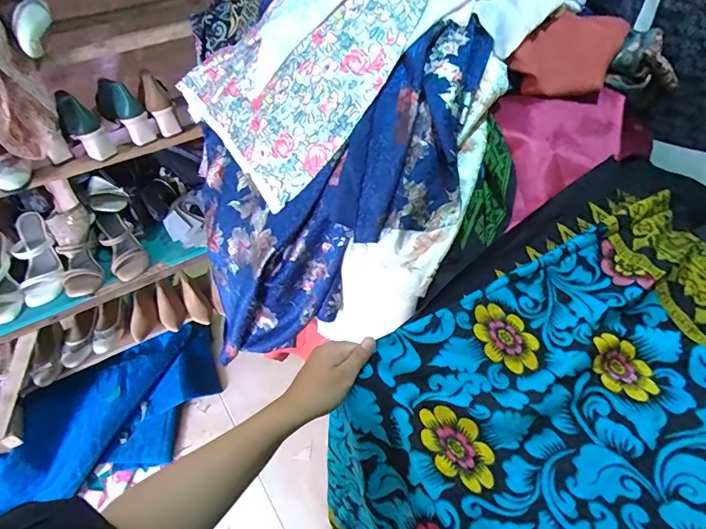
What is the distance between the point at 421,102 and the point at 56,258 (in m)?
0.921

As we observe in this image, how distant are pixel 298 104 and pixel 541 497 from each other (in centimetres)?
63.5

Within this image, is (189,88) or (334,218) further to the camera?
(189,88)

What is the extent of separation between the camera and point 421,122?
644mm

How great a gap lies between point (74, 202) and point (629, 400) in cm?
121.9

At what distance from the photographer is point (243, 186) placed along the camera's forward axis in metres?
0.744

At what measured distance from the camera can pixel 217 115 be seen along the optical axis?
0.805 m

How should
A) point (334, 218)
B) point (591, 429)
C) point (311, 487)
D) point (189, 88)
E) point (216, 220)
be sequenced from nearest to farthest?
1. point (591, 429)
2. point (334, 218)
3. point (216, 220)
4. point (189, 88)
5. point (311, 487)

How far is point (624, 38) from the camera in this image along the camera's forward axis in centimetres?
77.0

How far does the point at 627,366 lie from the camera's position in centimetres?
52.0

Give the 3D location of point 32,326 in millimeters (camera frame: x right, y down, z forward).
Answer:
(-740, 143, 935)

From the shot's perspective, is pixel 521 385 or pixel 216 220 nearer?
pixel 521 385

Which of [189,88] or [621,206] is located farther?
[189,88]

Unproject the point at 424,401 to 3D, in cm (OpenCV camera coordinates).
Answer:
(7.5, 14.6, 45.4)

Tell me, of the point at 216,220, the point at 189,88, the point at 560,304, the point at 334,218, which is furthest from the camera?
the point at 189,88

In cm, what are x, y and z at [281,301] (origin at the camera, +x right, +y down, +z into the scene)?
(-13.9, 7.0, 80.4)

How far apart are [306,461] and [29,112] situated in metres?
1.139

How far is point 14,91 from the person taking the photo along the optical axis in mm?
728

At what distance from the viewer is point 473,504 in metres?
0.397

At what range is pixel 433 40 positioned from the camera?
650mm

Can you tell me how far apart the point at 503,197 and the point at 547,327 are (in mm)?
213

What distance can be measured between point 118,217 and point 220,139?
0.442 m

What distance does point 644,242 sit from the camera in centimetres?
60.5
